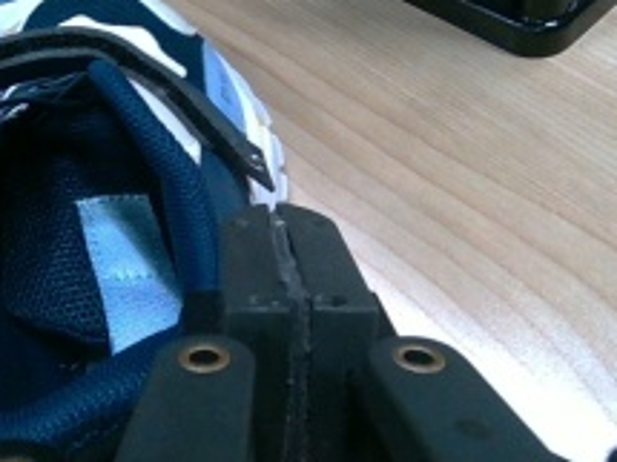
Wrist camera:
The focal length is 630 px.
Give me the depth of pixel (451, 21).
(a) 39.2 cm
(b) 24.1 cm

b

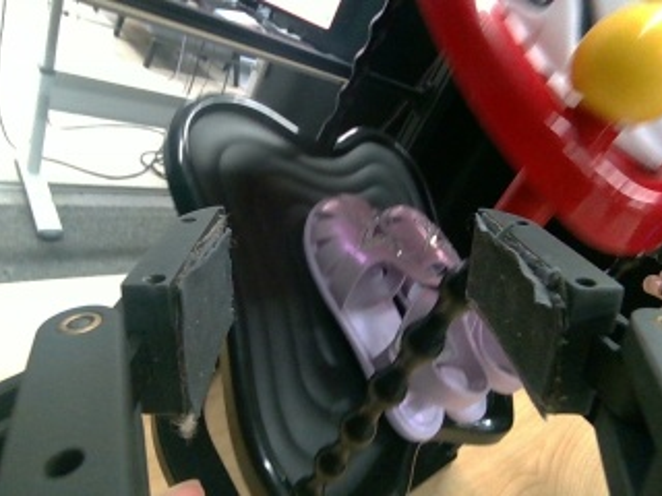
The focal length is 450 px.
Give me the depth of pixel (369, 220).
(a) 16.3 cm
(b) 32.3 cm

b

